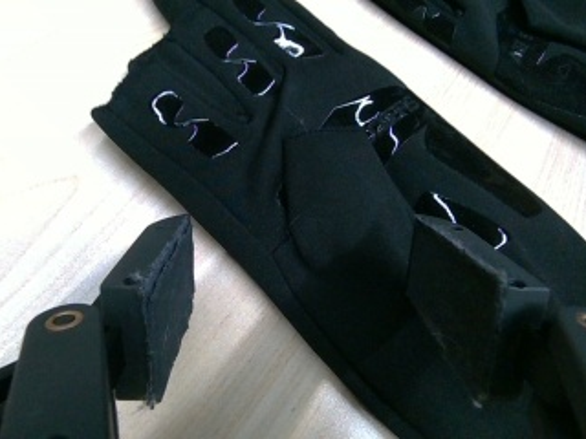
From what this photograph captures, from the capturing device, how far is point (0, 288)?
0.11 meters

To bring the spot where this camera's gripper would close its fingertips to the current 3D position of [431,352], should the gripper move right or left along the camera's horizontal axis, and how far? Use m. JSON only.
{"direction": "right", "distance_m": 0.033}

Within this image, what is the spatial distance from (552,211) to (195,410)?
0.14 m

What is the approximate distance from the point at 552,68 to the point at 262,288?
0.573 ft

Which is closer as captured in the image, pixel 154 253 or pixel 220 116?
pixel 154 253

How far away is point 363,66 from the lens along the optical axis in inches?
6.57

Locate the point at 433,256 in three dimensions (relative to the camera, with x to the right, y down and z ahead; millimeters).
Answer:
(31, 8, 91)

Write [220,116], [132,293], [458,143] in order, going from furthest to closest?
[458,143] → [220,116] → [132,293]

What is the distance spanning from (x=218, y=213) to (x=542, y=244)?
111 mm

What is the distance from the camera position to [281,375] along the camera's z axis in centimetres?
11.7

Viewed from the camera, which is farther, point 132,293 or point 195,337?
point 195,337

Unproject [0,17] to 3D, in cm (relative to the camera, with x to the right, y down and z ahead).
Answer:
(-11.0, -7.6, 14.2)

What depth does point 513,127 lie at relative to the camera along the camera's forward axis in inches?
7.22

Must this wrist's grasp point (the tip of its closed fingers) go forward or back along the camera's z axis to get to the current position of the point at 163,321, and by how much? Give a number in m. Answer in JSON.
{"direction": "back", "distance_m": 0.039}

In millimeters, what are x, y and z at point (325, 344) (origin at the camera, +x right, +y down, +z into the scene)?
(9, 35, 112)

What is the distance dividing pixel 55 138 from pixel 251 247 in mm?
79

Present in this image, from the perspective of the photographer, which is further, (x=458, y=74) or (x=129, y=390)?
(x=458, y=74)

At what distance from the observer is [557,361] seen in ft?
0.21

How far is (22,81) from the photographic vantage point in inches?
5.26

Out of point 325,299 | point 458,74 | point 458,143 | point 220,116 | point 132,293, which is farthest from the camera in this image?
point 458,74

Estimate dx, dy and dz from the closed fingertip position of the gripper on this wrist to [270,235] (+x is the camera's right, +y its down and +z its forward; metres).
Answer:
(-0.009, -0.003, 0.000)

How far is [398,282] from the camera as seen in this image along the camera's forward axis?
0.372 ft

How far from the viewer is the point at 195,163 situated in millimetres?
119

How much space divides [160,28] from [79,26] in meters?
0.03

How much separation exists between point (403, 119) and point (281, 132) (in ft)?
0.17

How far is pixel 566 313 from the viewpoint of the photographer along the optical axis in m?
0.07

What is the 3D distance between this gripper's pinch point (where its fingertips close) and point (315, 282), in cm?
1.1
